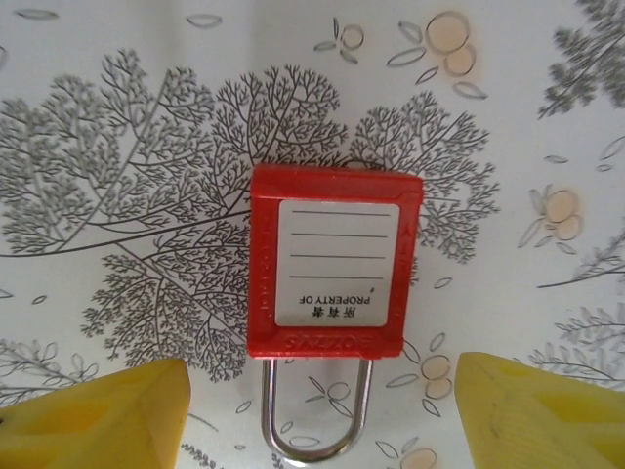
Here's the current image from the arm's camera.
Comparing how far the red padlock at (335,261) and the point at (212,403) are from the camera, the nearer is the red padlock at (335,261).
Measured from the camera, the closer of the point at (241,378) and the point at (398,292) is the point at (398,292).
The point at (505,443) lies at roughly 0.071 m from the camera.
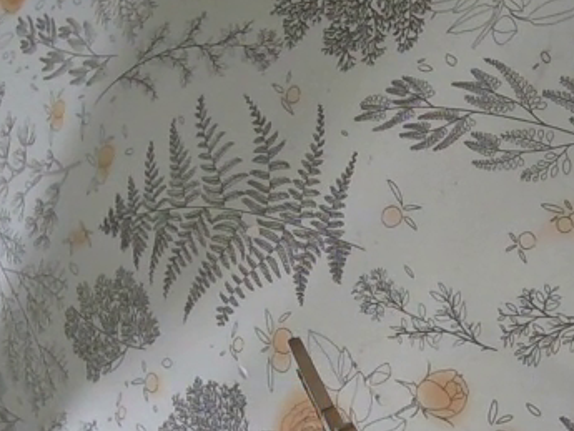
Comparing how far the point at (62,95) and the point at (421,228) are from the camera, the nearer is the point at (421,228).
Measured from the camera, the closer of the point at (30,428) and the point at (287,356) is the point at (287,356).
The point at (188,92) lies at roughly 0.320 m from the camera.
